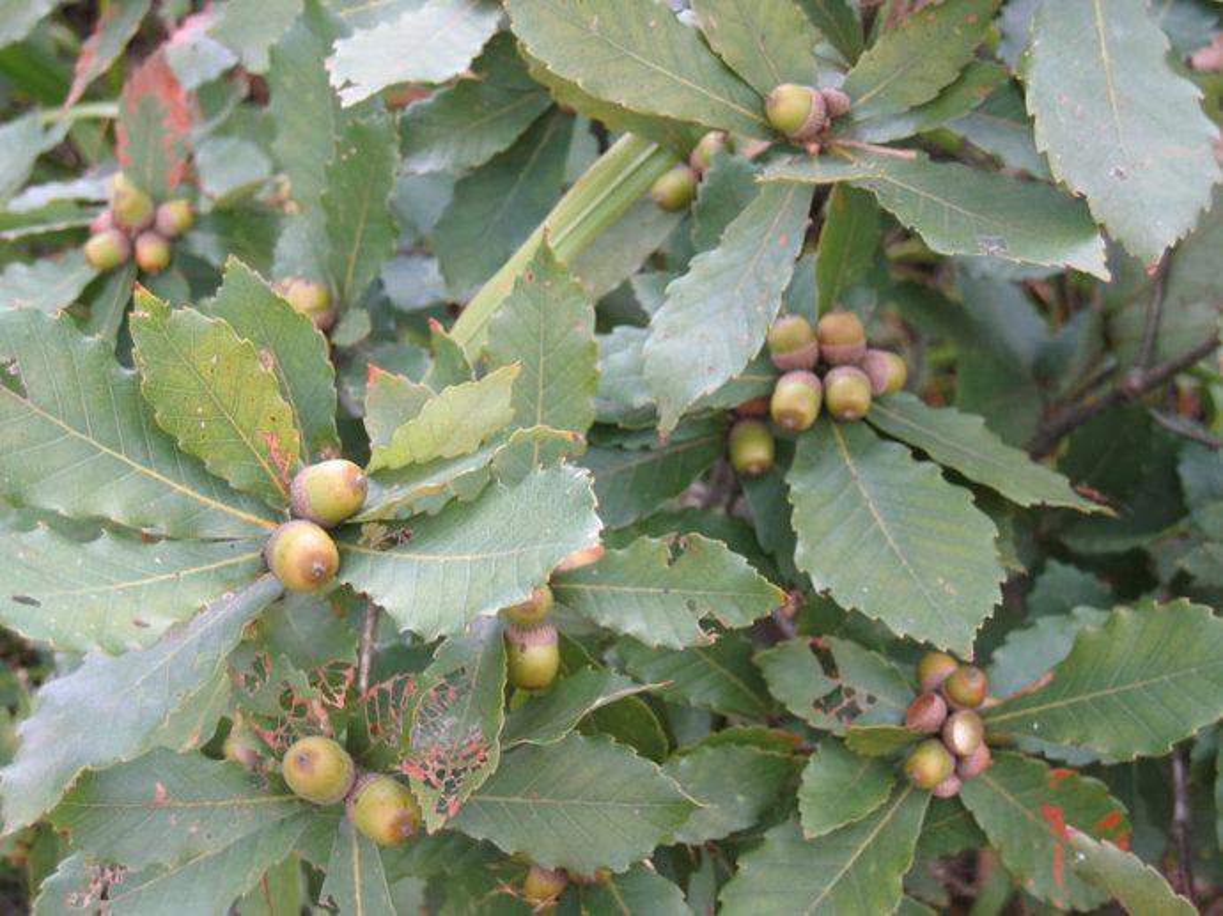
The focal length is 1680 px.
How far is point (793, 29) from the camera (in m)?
0.418
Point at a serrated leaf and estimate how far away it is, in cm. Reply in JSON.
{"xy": [966, 208], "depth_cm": 40.6}
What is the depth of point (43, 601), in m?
0.341
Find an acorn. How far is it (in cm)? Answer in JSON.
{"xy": [302, 555], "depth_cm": 35.6}
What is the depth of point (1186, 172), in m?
0.391
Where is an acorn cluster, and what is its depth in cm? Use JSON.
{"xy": [814, 383], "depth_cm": 44.2}
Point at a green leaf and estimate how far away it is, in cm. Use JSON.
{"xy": [477, 553], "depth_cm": 34.8}
